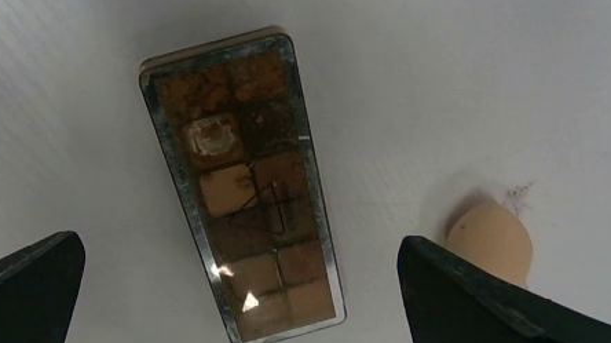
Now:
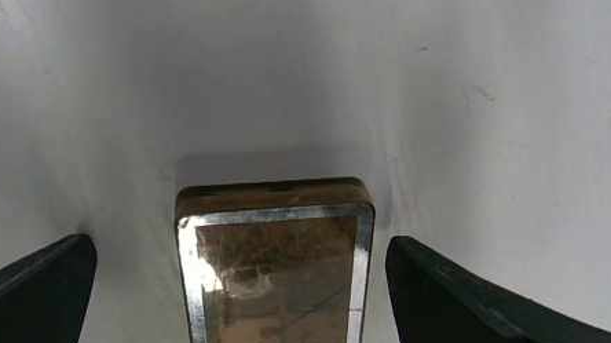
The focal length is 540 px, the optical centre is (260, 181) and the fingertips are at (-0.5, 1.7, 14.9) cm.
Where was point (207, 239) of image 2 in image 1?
[167, 92]
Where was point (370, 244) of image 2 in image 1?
[299, 74]
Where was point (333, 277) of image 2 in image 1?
[281, 115]
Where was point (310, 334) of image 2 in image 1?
[276, 175]
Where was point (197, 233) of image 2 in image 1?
[157, 87]
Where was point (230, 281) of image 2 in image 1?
[199, 138]
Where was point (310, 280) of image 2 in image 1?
[262, 122]
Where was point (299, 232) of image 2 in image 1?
[238, 73]
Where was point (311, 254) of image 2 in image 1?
[255, 95]
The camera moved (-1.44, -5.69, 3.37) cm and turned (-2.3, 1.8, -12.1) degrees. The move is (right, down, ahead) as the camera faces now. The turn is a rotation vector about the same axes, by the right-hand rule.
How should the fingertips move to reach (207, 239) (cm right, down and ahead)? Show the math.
Same point in image 1: (167, 92)
Lens distortion: small
Without the rotation = (167, 92) rotated by (2.3, -1.8, 12.1) degrees = (172, 50)
Parallax in y = 50 − 239 = -189 px
Pixels from centre = 50 − 181 = -131 px
Depth = (focal length × move down − pixels from centre × move ahead) / parallax = (540 × (-5.69) − (-131) × 3.37) / (-189) = (-3072.6 − (-441.47)) / (-189) = -2631.13 / (-189) = 13.9 cm
Right of the camera = (x − centre x) × depth / focal length = (207 − 260) × 13.9 / 540 = -1.4 cm
Down from the camera = (y − centre y) × depth / focal length = (239 − 181) × 13.9 / 540 = 1.5 cm
Offset = (right, down, depth) − fingertips = (-1.4, 1.5, 13.9) − (-0.5, 1.7, 14.9) = (-0.9, -0.2, -1.0) cm
Between the fingers? yes
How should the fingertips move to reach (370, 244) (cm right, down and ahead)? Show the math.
Same point in image 1: (299, 74)
Lens distortion: small
Without the rotation = (299, 74) rotated by (2.3, -1.8, 12.1) degrees = (306, 61)
Parallax in y = 61 − 244 = -183 px
Pixels from centre = 61 − 181 = -120 px
Depth = (focal length × move down − pixels from centre × move ahead) / parallax = (540 × (-5.69) − (-120) × 3.37) / (-183) = (-3072.6 − (-404.4)) / (-183) = -2668.2 / (-183) = 14.6 cm
Right of the camera = (x − centre x) × depth / focal length = (370 − 260) × 14.6 / 540 = 3.0 cm
Down from the camera = (y − centre y) × depth / focal length = (244 − 181) × 14.6 / 540 = 1.7 cm
Offset = (right, down, depth) − fingertips = (3.0, 1.7, 14.6) − (-0.5, 1.7, 14.9) = (3.5, 0.0, -0.3) cm
Between the fingers? maybe
